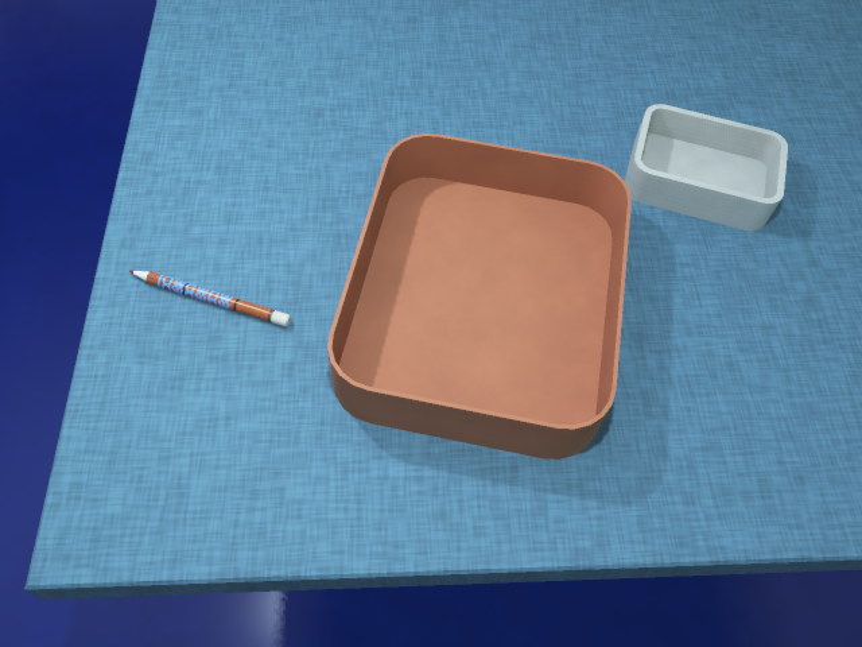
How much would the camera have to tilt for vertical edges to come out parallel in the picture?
58 deg
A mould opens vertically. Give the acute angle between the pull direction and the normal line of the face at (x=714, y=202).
90 deg
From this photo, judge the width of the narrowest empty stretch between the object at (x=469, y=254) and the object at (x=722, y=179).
3 centimeters
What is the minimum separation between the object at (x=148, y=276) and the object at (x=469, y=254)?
4 centimeters
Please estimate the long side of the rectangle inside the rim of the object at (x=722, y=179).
10 centimeters
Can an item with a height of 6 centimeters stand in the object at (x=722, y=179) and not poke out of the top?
no
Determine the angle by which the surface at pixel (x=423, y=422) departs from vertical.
0 deg
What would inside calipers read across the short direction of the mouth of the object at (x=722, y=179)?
7 centimeters
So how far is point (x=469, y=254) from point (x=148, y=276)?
23 centimeters
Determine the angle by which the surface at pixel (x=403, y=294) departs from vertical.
90 deg
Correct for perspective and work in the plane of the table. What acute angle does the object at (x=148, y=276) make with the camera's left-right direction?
19 deg
